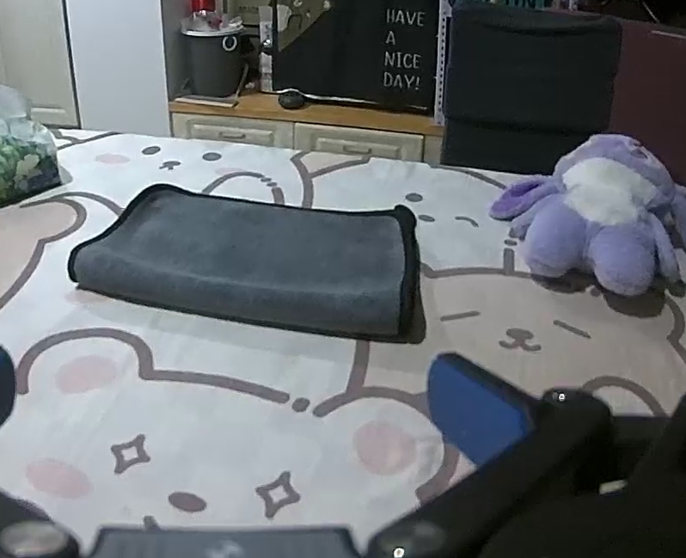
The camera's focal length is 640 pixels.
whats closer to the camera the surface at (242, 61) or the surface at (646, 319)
the surface at (646, 319)

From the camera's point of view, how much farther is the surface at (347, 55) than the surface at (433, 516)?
about 2.23 m

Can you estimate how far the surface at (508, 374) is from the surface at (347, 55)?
about 2.02 m

